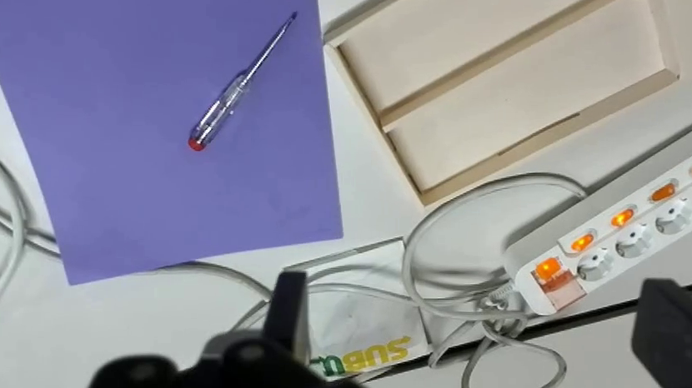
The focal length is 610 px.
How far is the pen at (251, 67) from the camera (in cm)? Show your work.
Real size ≈ 14.3 cm
Opposite edges: (191, 148), (293, 13)
Size in pixels = √((293 - 191)² + (148 - 13)²) = 169 px
Depth = focal length × real size / size in pixels = 610 × 14.3 / 169 = 51.6 cm
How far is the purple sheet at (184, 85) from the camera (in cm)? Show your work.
Real size ≈ 25.8 cm
Opposite edges: (8, 104), (324, 70)
Size in pixels = √((324 - 8)² + (104 - 70)²) = 318 px
Depth = focal length × real size / size in pixels = 610 × 25.8 / 318 = 49.5 cm
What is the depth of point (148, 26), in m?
0.48
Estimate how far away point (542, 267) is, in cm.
58.6
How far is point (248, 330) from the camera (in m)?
0.64
